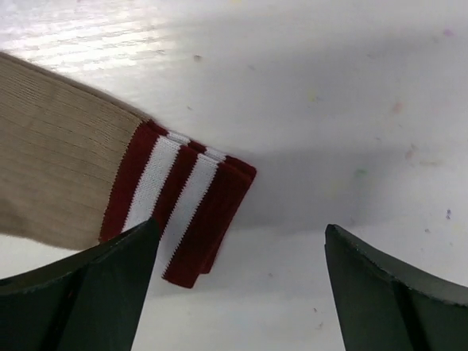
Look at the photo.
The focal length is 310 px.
how far left or right do the fingers have to go to be in line with the striped cuff
In cm, please. Positive means right.
-4
What distance along the pointing axis separates the jaws from the striped cuff? In cm, please.
3
